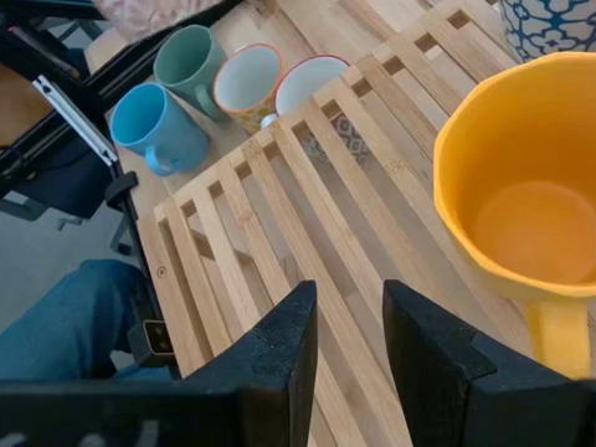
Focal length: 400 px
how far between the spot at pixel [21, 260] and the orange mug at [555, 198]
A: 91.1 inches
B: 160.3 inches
A
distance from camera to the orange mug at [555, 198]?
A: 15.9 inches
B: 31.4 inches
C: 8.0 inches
C
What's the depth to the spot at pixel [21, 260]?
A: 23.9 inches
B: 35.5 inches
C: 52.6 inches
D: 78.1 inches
D
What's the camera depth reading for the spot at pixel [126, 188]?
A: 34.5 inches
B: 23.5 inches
B
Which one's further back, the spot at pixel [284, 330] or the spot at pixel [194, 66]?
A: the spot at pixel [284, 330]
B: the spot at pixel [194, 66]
B
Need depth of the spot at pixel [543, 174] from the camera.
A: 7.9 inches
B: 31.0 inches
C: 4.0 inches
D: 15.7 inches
A
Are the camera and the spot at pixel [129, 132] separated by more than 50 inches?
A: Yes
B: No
B
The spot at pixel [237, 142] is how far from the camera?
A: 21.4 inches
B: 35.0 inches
A
